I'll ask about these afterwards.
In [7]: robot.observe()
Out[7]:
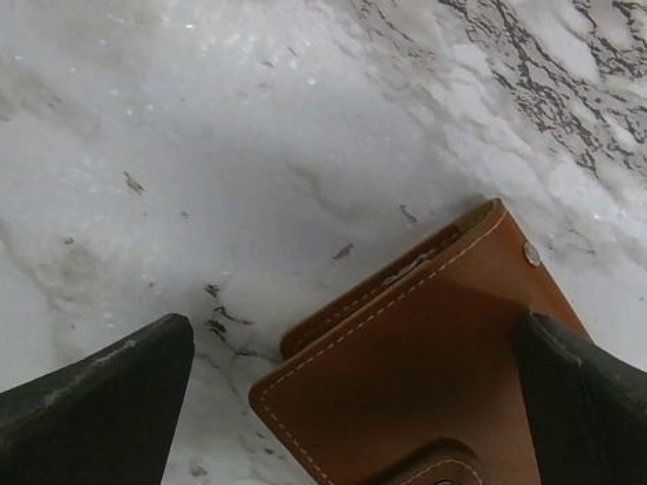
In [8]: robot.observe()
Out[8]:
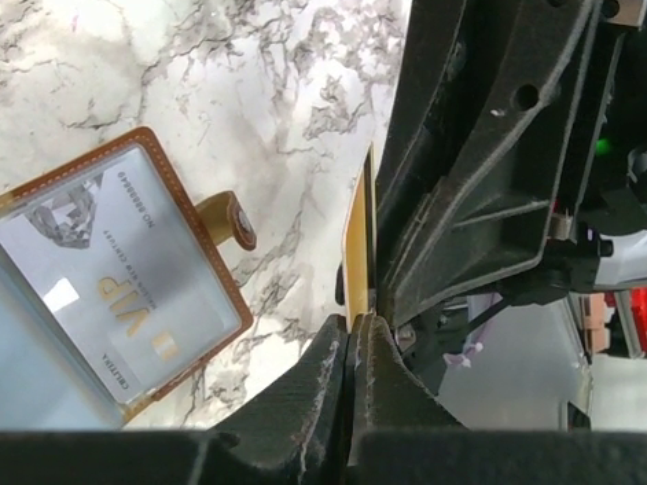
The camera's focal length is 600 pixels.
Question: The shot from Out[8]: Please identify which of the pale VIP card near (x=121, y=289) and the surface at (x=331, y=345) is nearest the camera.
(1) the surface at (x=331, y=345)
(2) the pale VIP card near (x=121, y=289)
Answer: 1

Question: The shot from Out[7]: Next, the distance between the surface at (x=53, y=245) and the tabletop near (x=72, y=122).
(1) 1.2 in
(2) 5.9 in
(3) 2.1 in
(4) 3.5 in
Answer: 1

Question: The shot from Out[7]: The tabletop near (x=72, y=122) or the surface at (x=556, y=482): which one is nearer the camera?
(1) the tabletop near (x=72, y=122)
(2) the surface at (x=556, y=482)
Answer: 2

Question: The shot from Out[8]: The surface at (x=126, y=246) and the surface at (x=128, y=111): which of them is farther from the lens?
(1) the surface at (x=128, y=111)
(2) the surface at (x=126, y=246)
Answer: 1

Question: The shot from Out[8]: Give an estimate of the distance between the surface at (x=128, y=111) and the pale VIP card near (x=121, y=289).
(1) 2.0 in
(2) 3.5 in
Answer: 2

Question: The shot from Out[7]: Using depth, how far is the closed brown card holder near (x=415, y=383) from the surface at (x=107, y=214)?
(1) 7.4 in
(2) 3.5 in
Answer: 2

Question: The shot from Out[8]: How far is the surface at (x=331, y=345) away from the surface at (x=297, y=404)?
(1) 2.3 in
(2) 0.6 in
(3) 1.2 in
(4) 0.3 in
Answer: 3

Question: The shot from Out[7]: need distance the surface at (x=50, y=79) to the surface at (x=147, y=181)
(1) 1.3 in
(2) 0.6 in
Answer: 1

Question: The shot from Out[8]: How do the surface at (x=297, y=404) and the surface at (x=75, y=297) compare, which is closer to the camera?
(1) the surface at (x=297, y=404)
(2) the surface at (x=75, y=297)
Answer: 1

